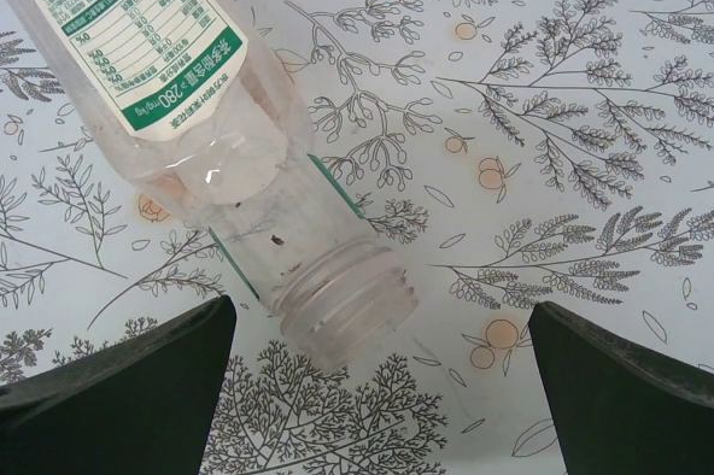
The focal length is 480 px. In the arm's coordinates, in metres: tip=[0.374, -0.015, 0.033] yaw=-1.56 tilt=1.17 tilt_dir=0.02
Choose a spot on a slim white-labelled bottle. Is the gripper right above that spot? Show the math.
Slim white-labelled bottle: at (187, 101)
Where the gripper would land: (381, 311)
Gap right in the image ~ -0.054 m
Gap up in the image ~ 0.055 m
Image right, in the arm's axes = (cos(yaw), sin(yaw)) = (cos(-1.56), sin(-1.56)) = (0.011, -1.000)
Image up, in the arm's axes = (-sin(yaw), cos(yaw)) = (1.000, 0.011)
Move = gap right * image right + gap up * image up = -0.054 * (0.011, -1.000) + 0.055 * (1.000, 0.011) = (0.054, 0.055) m
Goal = tip + move = (0.374, -0.015) + (0.054, 0.055) = (0.428, 0.040) m
Length of the move = sqrt(0.054**2 + 0.055**2) = 0.077 m
Lined up (within 0.02 m)? 0.077 >= 0.02, so no
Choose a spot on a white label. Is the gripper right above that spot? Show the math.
White label: at (161, 52)
Where the gripper would land: (381, 311)
Gap right in the image ~ -0.062 m
Gap up in the image ~ 0.069 m
Image right, in the arm's axes = (cos(yaw), sin(yaw)) = (cos(-1.56), sin(-1.56)) = (0.011, -1.000)
Image up, in the arm's axes = (-sin(yaw), cos(yaw)) = (1.000, 0.011)
Move = gap right * image right + gap up * image up = -0.062 * (0.011, -1.000) + 0.069 * (1.000, 0.011) = (0.068, 0.063) m
Goal = tip + move = (0.374, -0.015) + (0.068, 0.063) = (0.442, 0.048) m
Length of the move = sqrt(0.068**2 + 0.063**2) = 0.093 m
Lined up (within 0.02 m)? 0.093 >= 0.02, so no
